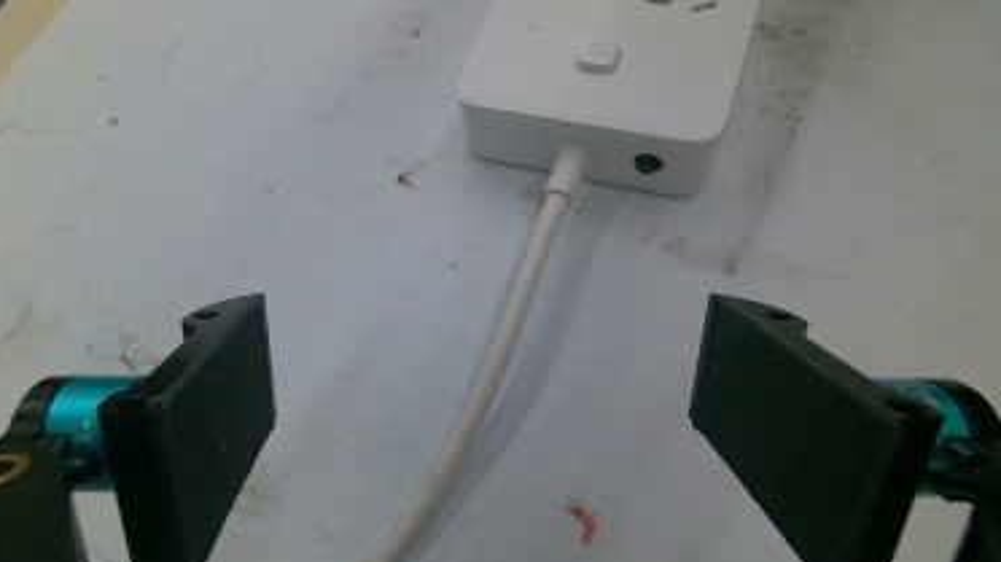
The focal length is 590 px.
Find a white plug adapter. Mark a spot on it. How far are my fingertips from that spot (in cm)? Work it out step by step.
Where the fingertips would meet: pixel (480, 361), depth ≈ 11.4 cm
White plug adapter: pixel (598, 73), depth ≈ 18.8 cm
Ahead = object depth - fingertip depth = 18.8 - 11.4 = 7.4 cm
Right of the fingertips ≈ 4.5 cm
Down from the fingertips ≈ -8.8 cm
Total distance = √(ahead² + right² + down²) = √(7.4² + 4.5² + (-8.8)²) = 12.3 cm
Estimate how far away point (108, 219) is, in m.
0.252
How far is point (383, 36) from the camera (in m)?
0.259
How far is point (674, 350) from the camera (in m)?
0.178
